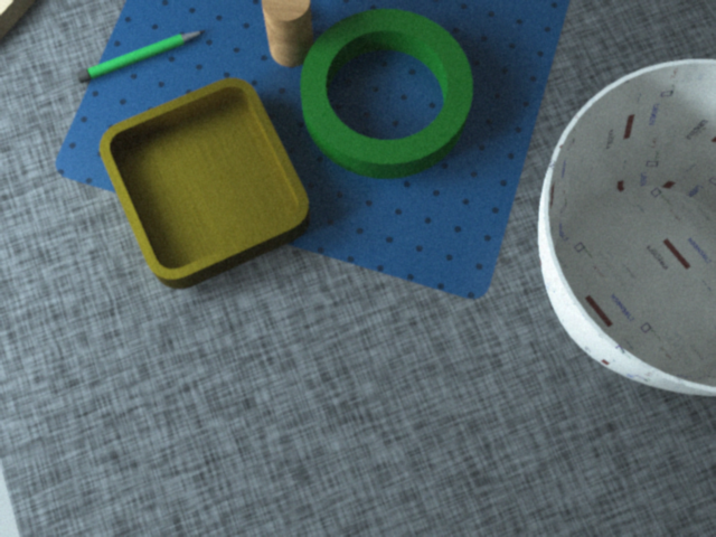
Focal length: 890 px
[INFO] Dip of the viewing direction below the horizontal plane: 73 degrees
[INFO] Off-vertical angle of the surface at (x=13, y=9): 1 degree
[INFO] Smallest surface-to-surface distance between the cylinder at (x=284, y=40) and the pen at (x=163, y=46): 43 mm
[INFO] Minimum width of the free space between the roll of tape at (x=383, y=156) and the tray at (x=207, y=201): 21 mm
